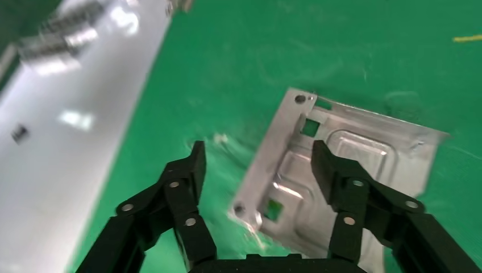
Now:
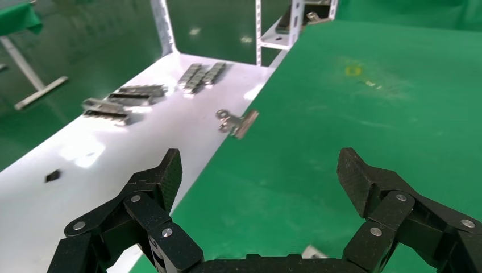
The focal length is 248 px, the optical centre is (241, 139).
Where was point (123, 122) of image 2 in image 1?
[69, 54]
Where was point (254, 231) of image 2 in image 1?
[226, 103]
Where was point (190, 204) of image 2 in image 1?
[147, 100]
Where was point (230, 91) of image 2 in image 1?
out of view
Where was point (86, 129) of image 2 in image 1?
[33, 76]
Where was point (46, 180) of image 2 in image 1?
[15, 138]
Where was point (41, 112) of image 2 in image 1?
hidden
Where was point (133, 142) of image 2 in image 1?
[88, 72]
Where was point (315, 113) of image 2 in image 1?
out of view
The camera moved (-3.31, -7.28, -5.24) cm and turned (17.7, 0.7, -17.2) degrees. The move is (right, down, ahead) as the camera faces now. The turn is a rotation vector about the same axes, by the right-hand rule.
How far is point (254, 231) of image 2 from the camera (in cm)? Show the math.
Match in image 1: (226, 103)
Lens distortion: small
Corrected for the turn = (226, 103) rotated by (-17.7, -0.7, 17.2) degrees = (223, 176)
Disparity in y = 176 − 231 = -55 px
Pixels from centre = 176 − 139 = 37 px
Depth = (focal length × move down − pixels from centre × move ahead) / disparity = (248 × (-7.28) − 37 × (-5.24)) / (-55) = (-1805.44 − (-193.88)) / (-55) = -1611.56 / (-55) = 29.3 cm
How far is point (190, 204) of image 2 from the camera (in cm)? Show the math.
Match in image 1: (147, 100)
Lens distortion: small
Corrected for the turn = (147, 100) rotated by (-17.7, -0.7, 17.2) degrees = (149, 150)
Disparity in y = 150 − 204 = -54 px
Pixels from centre = 150 − 139 = 11 px
Depth = (focal length × move down − pixels from centre × move ahead) / disparity = (248 × (-7.28) − 11 × (-5.24)) / (-54) = (-1805.44 − (-57.64)) / (-54) = -1747.8 / (-54) = 32.4 cm
